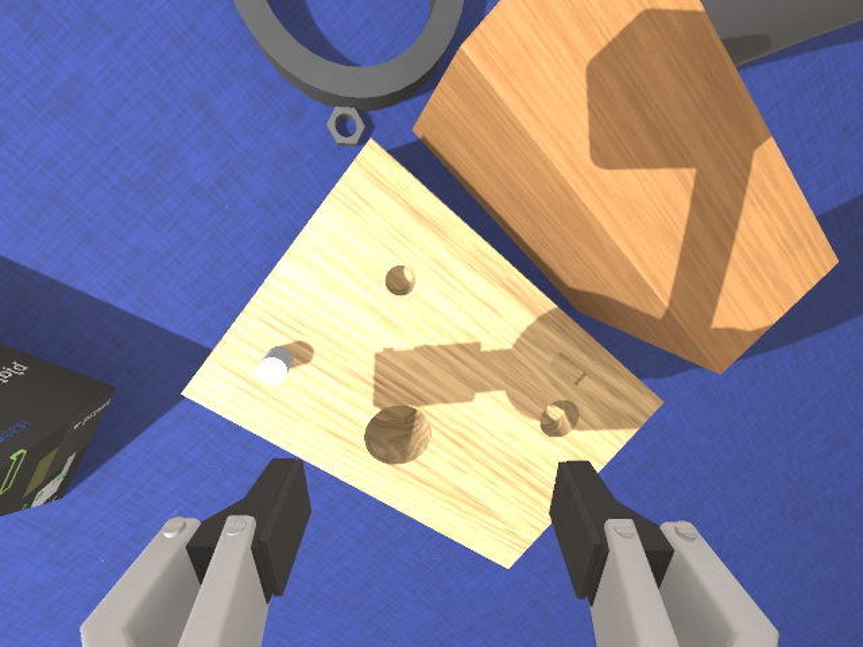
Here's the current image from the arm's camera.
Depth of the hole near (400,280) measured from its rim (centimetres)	1.4 centimeters
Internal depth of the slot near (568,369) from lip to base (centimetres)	0.3 centimeters
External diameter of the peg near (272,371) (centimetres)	1.2 centimeters
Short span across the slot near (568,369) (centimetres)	0.8 centimeters
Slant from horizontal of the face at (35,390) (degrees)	90°
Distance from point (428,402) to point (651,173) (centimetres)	13.1 centimeters
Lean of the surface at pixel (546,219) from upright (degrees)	0°
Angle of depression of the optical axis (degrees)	71°
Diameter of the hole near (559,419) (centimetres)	2.3 centimeters
